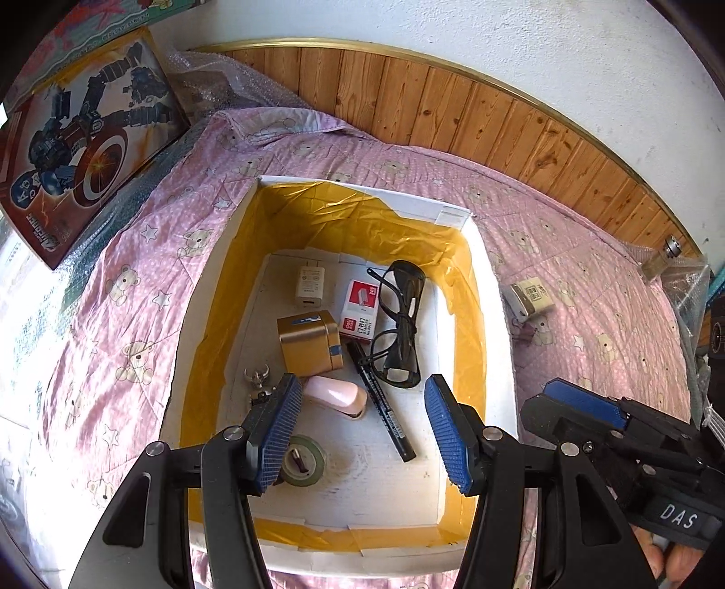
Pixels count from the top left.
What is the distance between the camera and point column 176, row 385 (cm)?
14.5 centimeters.
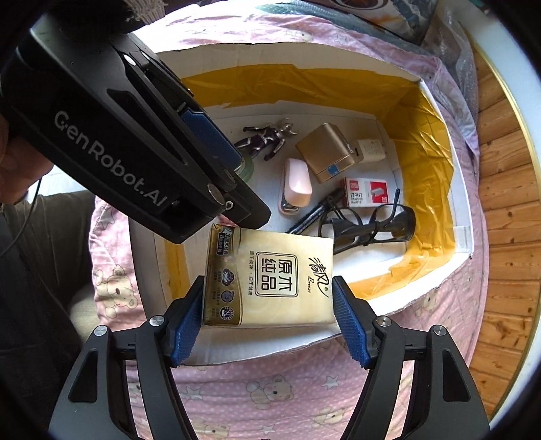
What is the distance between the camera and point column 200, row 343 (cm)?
11.0 centimeters.
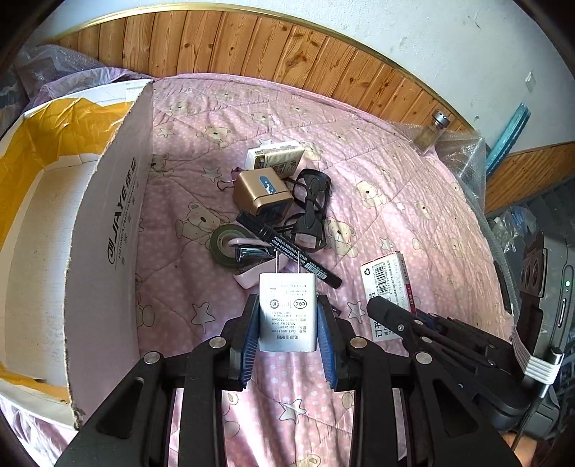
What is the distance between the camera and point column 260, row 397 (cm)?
15.9 centimeters.
